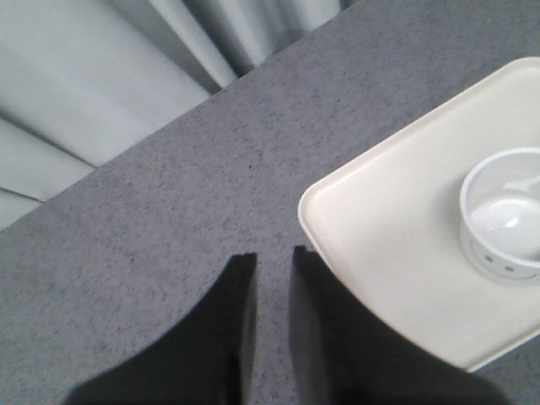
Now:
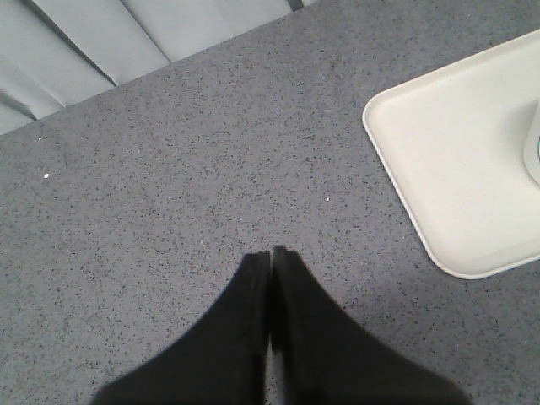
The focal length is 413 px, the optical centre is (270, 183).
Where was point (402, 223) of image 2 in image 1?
hidden
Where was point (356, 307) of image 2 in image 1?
out of view
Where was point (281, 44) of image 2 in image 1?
[205, 135]
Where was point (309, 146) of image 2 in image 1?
[251, 250]
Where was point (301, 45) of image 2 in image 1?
[226, 135]
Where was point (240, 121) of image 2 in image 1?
[178, 229]
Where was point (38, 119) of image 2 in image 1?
out of view
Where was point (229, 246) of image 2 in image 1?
hidden
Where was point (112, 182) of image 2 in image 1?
[55, 320]
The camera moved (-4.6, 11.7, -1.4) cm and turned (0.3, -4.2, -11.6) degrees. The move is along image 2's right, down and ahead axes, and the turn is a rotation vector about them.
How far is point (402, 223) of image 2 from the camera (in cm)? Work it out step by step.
Match in image 1: hidden, so can't triangulate
Depth by eye ~ 39.3 cm
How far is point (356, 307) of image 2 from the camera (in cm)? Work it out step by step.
Match in image 1: out of view, so can't triangulate
Depth by eye ~ 36.9 cm
